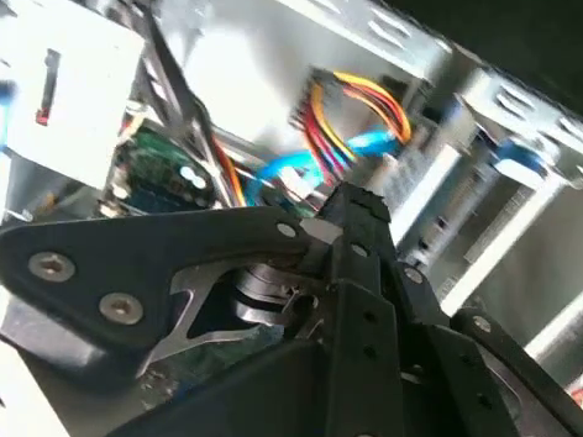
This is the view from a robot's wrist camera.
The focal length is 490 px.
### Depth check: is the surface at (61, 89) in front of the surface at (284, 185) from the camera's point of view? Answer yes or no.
yes

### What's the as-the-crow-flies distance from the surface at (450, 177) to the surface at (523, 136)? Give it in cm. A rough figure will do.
roughly 3 centimetres

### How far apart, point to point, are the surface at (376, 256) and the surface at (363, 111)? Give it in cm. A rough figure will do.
They're about 21 centimetres apart.

